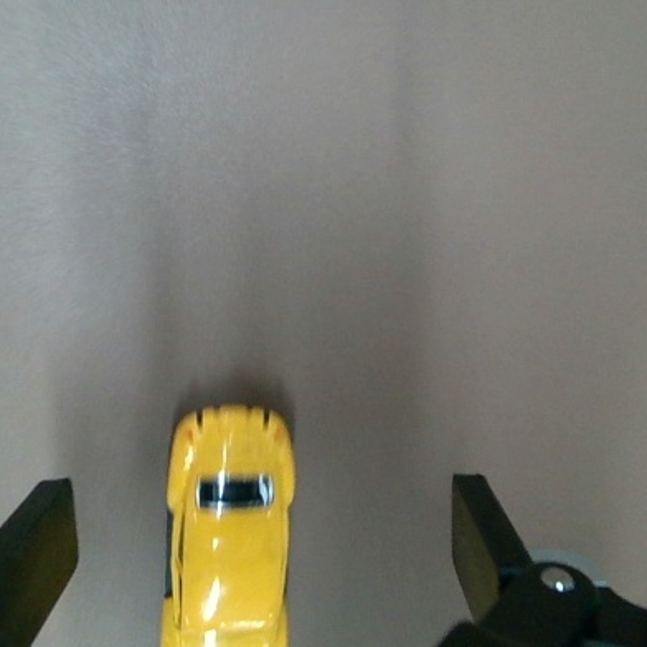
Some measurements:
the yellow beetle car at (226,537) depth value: 0.198 metres.
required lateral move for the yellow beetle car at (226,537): Left.
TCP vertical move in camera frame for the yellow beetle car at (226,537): Down.
